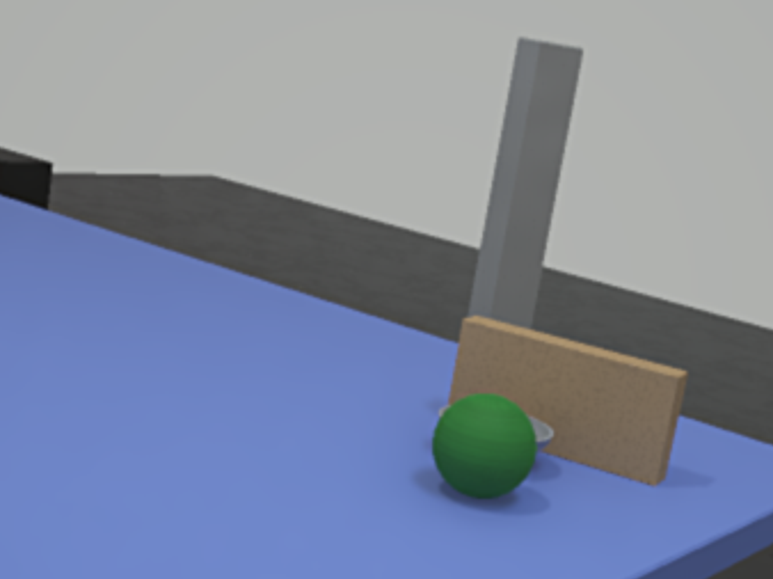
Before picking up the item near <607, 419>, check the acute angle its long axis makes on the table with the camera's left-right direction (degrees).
28°
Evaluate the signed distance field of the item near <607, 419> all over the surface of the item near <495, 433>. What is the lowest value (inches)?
4 inches
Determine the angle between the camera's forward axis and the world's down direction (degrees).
79°
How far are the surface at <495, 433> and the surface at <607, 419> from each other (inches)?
6 inches
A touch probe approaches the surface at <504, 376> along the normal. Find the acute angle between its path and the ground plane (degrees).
0°
